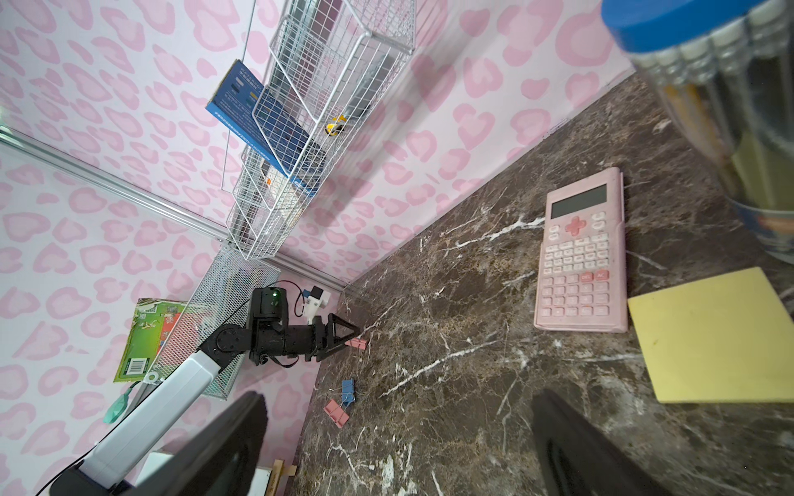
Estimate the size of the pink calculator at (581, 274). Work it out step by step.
Physical span ≈ 16.2 cm
Opposite edges: (581, 180), (581, 330)
Span in the image = 330 − 180 = 150 px
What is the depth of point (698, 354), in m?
0.193
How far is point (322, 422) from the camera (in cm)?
68.9
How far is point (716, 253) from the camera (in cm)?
21.1
